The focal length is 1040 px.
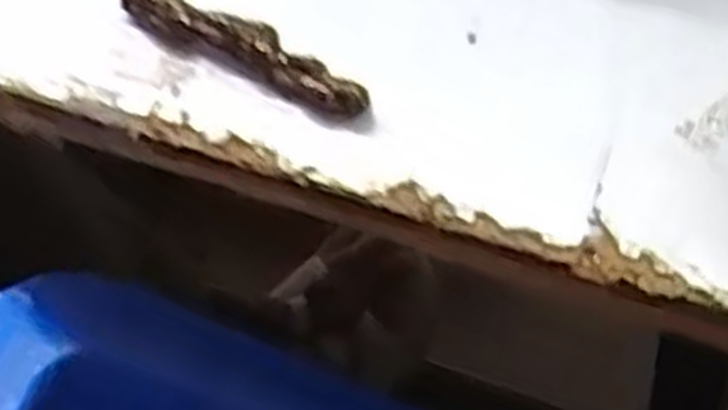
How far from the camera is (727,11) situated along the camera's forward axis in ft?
0.60

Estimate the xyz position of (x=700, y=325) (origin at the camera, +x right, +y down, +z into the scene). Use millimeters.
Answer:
(52, 19, 156)

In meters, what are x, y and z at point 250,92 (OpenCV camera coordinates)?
(-0.019, -0.020, 0.191)

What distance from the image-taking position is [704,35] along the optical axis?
18.0cm

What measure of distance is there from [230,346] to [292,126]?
0.07m

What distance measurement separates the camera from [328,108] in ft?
0.60

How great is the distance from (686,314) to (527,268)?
0.087 feet

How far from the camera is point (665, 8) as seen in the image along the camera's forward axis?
0.614 feet

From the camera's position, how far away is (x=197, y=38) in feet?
0.64

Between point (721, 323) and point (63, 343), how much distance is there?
133 mm

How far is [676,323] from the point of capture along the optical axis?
158mm

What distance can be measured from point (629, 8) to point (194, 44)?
79mm

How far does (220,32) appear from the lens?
7.60 inches

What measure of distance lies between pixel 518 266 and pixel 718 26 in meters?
0.06

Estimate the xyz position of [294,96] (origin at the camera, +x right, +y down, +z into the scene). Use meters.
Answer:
(-0.012, -0.019, 0.186)

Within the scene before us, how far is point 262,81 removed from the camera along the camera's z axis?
0.622 ft

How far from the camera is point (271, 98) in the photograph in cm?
18.9
